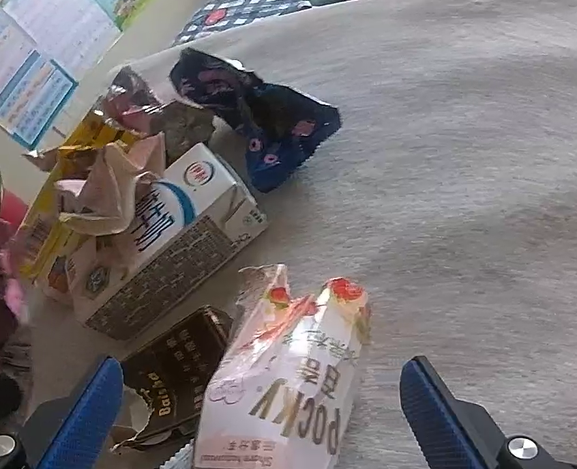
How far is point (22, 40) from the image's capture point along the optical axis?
1394 mm

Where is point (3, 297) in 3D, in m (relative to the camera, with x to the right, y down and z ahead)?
(-0.129, 0.028, 0.157)

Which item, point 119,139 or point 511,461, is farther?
point 119,139

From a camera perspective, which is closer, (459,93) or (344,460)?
(344,460)

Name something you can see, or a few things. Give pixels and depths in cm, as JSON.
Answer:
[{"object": "milk carton", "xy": [172, 258], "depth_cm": 20.3}, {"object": "table", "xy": [499, 203], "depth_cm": 18.1}, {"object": "torn pink Pocky box", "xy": [294, 388], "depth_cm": 12.7}, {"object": "brown box", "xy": [179, 374], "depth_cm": 18.4}, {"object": "dark blue wrapper", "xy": [260, 121], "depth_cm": 23.7}]

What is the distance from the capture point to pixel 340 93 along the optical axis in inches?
10.27

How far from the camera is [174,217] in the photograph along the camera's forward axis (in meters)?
0.203

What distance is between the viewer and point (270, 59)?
0.312 metres

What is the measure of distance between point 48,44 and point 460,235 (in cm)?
194.1

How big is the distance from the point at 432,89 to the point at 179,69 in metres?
0.159

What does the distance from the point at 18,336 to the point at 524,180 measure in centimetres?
25.5

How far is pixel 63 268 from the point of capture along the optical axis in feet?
0.825

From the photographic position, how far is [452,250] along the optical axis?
180 mm

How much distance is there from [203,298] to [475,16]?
266mm

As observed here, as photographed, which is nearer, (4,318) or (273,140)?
(4,318)

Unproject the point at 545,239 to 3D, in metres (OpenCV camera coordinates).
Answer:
(0.116, 0.001, 0.163)

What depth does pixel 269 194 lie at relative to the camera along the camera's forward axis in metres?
0.240

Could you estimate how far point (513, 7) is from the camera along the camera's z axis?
0.242 meters
